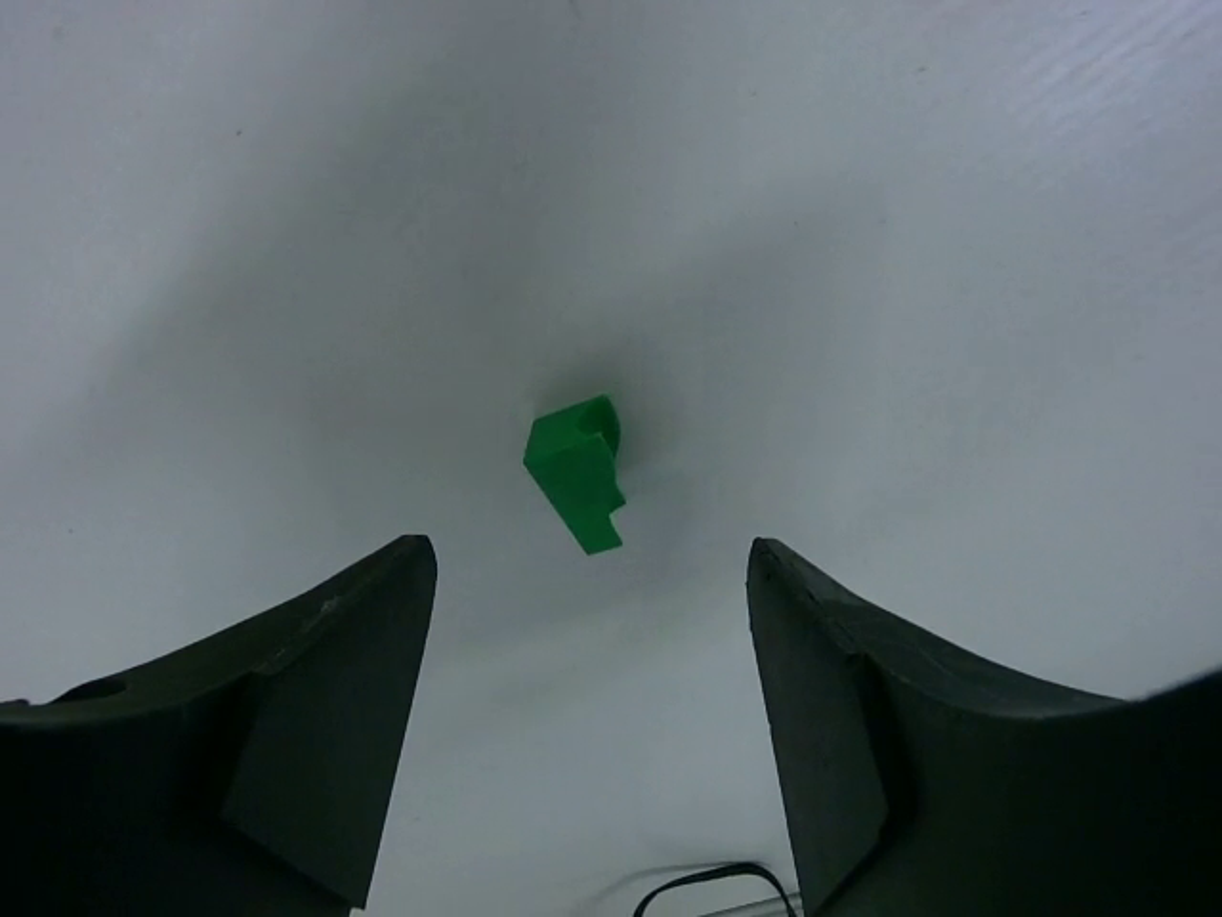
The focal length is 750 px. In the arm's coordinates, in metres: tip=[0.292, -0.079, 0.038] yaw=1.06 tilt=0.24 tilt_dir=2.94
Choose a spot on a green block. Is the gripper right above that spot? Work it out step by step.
Green block: at (575, 440)
Spot straight below the gripper: (597, 482)
Gap right in the picture ~ -0.005 m
Gap up in the picture ~ 0.010 m
Picture right, in the arm's axes = (cos(yaw), sin(yaw)) = (cos(1.06), sin(1.06)) = (0.489, 0.872)
Picture up, in the arm's axes = (-sin(yaw), cos(yaw)) = (-0.872, 0.489)
Move = gap right * picture right + gap up * picture up = -0.005 * (0.489, 0.872) + 0.010 * (-0.872, 0.489) = (-0.011, 0.001) m
New position = tip + move = (0.292, -0.079) + (-0.011, 0.001) = (0.281, -0.078) m
Length of the move = sqrt((-0.011)**2 + 0.001**2) = 0.011 m
Lined up (within 0.02 m)? 0.011 < 0.02, so yes
